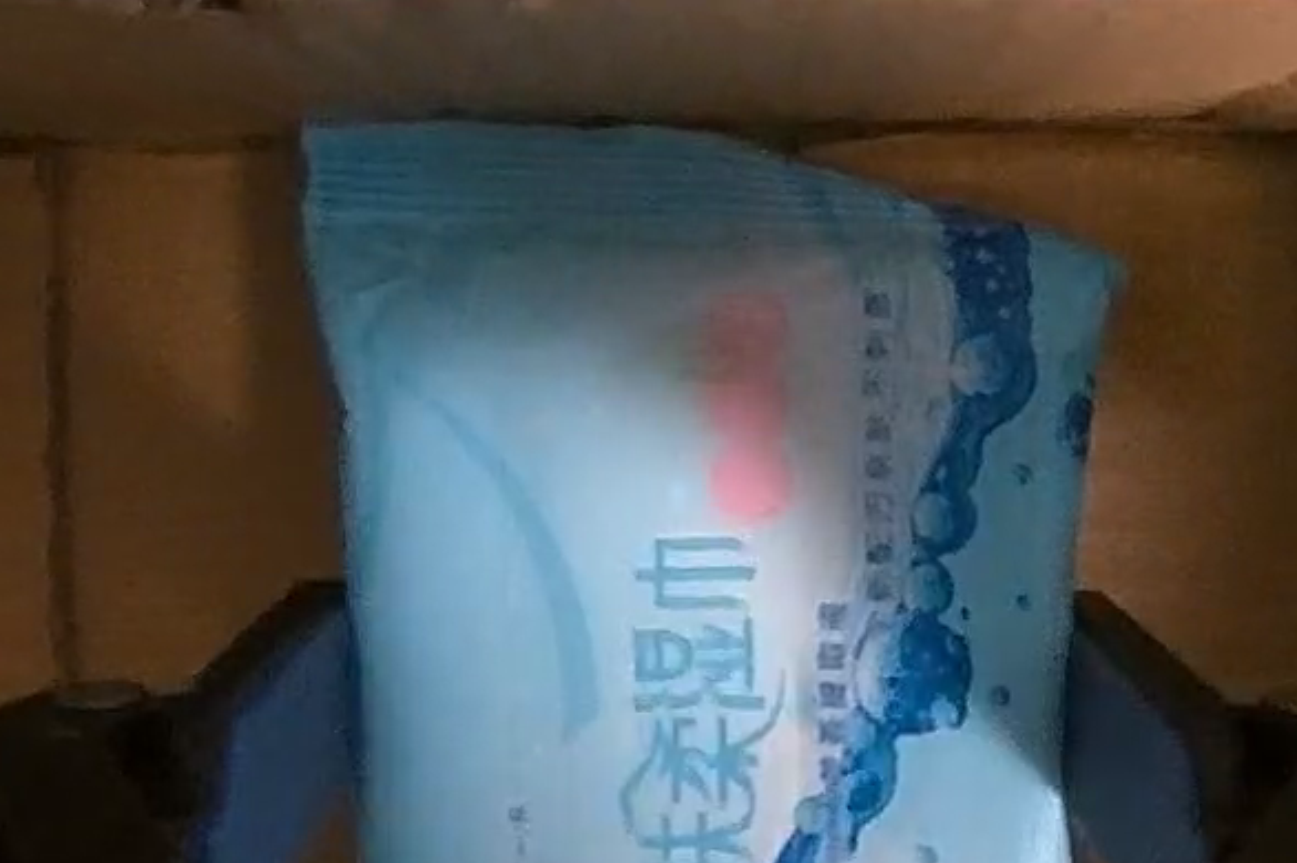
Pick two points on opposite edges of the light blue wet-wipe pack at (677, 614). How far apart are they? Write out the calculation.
Physical span ≈ 5.8 cm
Edge pixels: (352, 605), (1069, 627)
Apparent span = sqrt((1069 - 352)^2 + (627 - 605)^2) = 717 px
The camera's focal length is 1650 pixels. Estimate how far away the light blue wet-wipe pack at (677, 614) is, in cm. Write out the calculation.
Distance from the camera = focal length * physical span / apparent span = 1650 * 5.8 / 717 = 13.3 cm
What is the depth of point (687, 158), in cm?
13.5
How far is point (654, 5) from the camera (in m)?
0.10
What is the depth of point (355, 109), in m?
0.14
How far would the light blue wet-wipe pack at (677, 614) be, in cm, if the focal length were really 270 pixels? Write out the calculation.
Distance from the camera = focal length * physical span / apparent span = 270 * 5.8 / 717 = 2.2 cm
